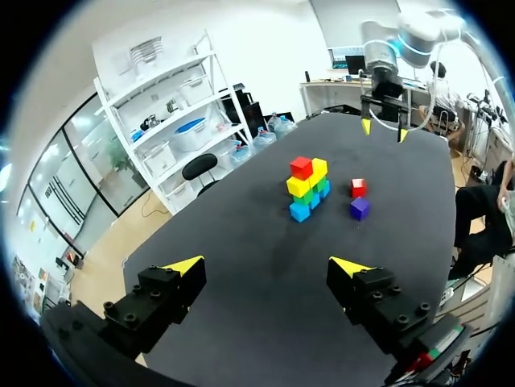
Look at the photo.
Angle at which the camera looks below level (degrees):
37
